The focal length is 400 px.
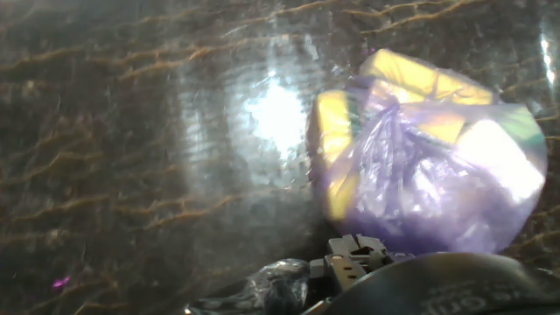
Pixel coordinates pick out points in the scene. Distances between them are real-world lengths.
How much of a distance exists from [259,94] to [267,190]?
0.10m

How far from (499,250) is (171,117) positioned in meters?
0.30

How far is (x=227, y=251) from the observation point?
0.39 m

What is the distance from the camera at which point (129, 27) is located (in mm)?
396

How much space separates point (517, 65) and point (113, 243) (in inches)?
17.09

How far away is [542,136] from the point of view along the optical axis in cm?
31.0

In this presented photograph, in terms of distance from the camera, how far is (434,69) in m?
0.32

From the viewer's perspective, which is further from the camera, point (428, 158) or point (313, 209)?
point (313, 209)

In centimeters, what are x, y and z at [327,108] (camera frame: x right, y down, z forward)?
(3.3, -4.0, 30.8)

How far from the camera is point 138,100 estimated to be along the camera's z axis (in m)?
0.39

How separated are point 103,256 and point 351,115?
0.28 metres

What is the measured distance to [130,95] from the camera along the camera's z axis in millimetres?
394

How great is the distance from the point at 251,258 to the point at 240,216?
1.67 inches

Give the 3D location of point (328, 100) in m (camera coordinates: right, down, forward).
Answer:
(0.033, -0.047, 0.309)

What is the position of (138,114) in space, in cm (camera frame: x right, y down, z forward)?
(-14.6, -4.6, 39.4)

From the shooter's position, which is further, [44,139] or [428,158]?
[44,139]

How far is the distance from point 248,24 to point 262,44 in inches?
0.93

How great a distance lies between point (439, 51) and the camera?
15.40 inches

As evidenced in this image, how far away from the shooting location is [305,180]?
1.282 ft

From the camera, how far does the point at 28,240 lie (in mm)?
392

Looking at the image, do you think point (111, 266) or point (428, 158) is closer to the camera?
point (428, 158)
